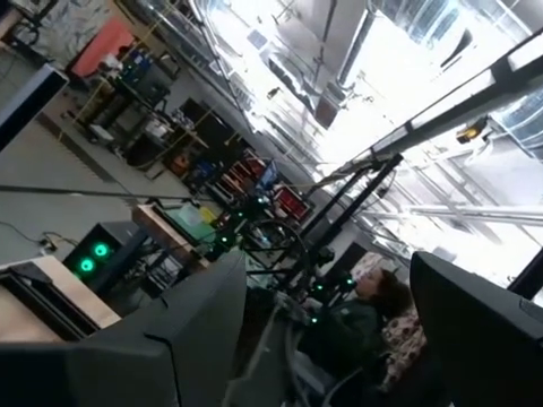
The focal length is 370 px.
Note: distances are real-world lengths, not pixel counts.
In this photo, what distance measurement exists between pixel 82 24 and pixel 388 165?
166.20 inches

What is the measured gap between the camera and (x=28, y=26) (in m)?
3.524

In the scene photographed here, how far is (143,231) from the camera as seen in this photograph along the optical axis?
1.781 m

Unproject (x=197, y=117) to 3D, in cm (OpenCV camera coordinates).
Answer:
(-98.6, -116.3, 503.0)

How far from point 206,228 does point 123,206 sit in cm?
239.8

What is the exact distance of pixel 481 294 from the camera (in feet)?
0.238

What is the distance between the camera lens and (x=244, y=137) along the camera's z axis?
16.407 ft

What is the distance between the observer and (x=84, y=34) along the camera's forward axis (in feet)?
14.364

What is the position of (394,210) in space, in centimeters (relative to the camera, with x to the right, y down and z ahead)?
(159.7, 9.7, 465.3)

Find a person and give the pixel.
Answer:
(371, 308)

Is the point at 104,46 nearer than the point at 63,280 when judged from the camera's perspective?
No

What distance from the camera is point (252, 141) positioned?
16.375ft

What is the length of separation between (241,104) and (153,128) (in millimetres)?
1229

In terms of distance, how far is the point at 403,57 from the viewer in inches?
115.32

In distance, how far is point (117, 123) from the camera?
5075 millimetres

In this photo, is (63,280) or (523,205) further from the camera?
(523,205)

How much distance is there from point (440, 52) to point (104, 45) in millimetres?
3912
